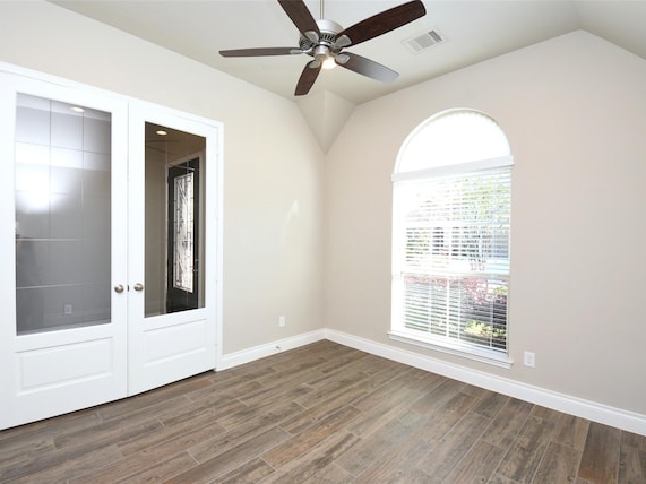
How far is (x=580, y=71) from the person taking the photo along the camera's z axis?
2805 mm

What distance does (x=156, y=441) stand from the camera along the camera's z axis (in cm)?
227

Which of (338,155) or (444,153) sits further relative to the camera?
(338,155)

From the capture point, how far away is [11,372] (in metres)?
2.31

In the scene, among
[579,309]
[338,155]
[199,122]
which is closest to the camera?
[579,309]

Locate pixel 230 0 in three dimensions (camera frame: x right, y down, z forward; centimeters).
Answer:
(-70, -182, 243)

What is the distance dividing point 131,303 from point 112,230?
68 cm

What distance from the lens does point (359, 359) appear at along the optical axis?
13.0 ft

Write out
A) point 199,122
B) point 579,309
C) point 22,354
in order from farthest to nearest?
point 199,122 → point 579,309 → point 22,354

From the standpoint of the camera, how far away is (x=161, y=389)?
305 centimetres

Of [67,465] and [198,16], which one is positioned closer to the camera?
[67,465]

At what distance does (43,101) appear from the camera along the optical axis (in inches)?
96.5

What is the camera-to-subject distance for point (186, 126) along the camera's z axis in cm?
324

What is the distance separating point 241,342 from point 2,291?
215 centimetres

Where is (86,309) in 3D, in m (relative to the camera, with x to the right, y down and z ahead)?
(-1.98, 0.56, 2.66)

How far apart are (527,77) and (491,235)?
4.83 ft

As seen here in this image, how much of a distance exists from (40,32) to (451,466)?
4269 millimetres

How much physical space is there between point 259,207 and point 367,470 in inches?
111

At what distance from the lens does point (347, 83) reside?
3.74 metres

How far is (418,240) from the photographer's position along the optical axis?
3.90 m

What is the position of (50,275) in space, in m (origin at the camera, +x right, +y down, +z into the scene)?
(-2.16, 0.26, 2.50)

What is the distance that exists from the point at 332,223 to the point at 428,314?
1770 mm

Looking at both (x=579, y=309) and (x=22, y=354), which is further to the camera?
(x=579, y=309)
